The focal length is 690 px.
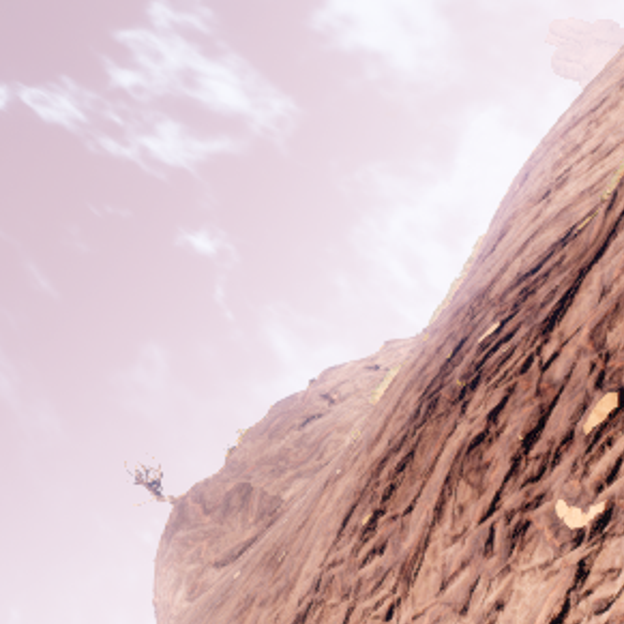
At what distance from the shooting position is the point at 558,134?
1305 cm

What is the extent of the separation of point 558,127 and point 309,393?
24542 mm

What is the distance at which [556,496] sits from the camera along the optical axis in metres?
5.14

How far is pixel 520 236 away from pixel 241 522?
844 inches

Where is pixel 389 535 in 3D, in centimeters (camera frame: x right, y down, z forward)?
(95, 280, 828)

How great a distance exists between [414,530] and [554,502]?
2742 mm

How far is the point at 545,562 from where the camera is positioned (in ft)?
15.7

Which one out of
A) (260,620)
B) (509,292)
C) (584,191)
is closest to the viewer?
(509,292)

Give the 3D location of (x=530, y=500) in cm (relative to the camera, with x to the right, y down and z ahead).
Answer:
(177, 156, 552)

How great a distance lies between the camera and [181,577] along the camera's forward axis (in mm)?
28511

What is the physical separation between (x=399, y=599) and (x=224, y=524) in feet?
78.4

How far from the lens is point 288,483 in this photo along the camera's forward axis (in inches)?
1077

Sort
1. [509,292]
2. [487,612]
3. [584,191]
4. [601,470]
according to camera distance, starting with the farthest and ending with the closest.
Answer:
[584,191] > [509,292] > [487,612] > [601,470]

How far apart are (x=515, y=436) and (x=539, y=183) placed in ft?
22.9

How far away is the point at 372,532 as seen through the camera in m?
8.89

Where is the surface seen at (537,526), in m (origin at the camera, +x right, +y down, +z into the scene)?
(1.73, 1.67, 5.20)

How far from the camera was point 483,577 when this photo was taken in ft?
18.5

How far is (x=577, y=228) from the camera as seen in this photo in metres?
8.91

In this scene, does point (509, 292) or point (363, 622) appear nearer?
point (363, 622)

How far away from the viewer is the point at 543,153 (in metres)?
13.1

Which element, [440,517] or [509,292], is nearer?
[440,517]

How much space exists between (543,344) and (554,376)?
0.65 m

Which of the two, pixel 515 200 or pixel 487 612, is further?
pixel 515 200
